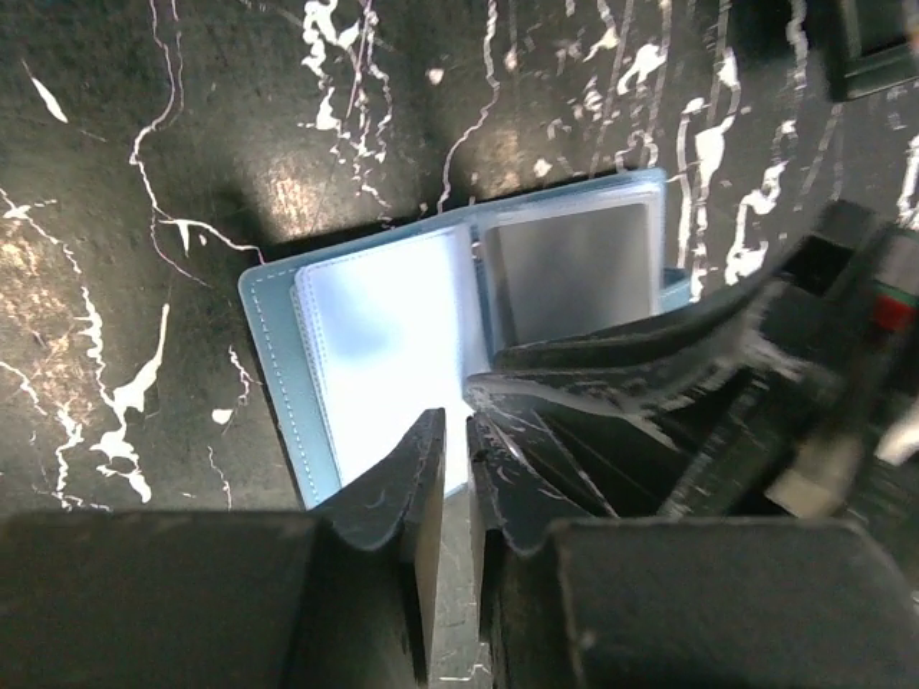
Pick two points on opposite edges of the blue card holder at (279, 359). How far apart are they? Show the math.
Actual size ≈ 16.1 cm
Edges: (271, 404), (688, 284)
Size in the image = √((688 − 271)² + (404 − 284)²) = 434 px
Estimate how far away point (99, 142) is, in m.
0.142
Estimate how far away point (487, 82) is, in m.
0.179
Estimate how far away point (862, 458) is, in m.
0.095
